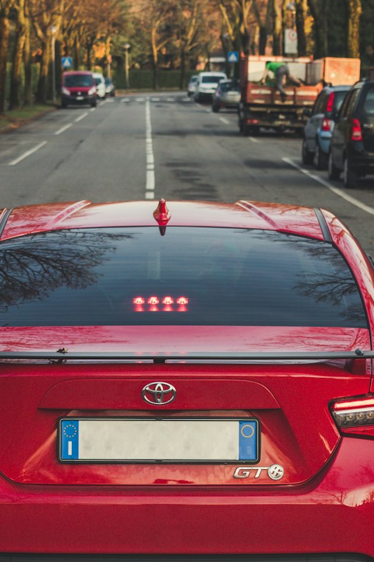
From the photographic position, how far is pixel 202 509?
365cm

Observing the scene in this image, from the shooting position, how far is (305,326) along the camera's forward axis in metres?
4.03

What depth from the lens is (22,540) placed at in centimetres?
368

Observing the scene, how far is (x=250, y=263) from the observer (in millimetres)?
4537

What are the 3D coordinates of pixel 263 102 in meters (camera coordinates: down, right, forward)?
(-5.63, 2.42, 42.41)

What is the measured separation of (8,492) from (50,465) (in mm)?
139

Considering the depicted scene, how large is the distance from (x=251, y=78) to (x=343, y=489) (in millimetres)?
39522

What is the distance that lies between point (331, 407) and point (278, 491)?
279 mm

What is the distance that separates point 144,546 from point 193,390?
0.46 m

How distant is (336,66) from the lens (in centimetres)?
4402

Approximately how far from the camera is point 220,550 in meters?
3.67

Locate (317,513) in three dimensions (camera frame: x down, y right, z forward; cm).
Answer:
(65, 36, 368)

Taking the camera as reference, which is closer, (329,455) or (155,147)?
(329,455)

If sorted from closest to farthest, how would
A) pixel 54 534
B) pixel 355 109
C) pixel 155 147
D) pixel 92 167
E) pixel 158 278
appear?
1. pixel 54 534
2. pixel 158 278
3. pixel 355 109
4. pixel 92 167
5. pixel 155 147

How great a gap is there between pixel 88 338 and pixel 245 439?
0.56m

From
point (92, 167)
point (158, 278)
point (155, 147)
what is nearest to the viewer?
point (158, 278)

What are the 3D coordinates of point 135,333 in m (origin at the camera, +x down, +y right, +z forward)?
(0.15, -0.15, 3.91)

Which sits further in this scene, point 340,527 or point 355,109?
point 355,109

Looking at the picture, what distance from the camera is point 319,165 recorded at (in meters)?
28.5

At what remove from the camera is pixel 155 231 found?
4793 millimetres

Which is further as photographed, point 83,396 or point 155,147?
point 155,147

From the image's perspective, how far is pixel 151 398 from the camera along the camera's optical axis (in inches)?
145

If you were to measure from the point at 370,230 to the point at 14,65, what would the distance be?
143 feet
